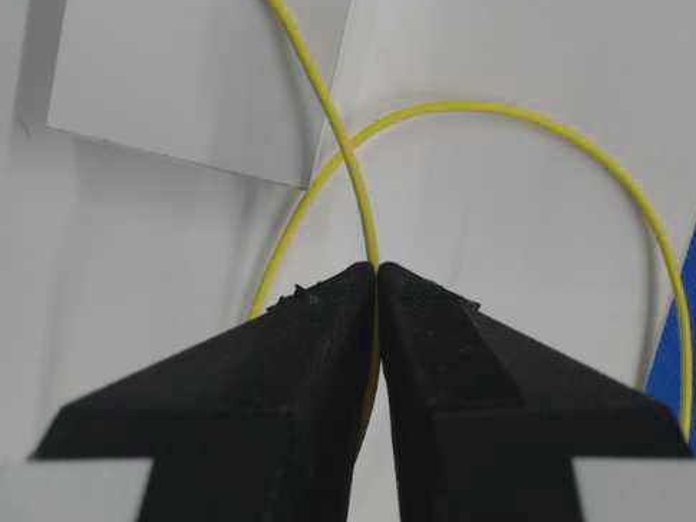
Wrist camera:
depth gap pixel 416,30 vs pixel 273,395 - 123mm
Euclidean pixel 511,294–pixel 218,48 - 89mm
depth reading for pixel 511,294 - 217mm
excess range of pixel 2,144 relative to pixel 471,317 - 86mm
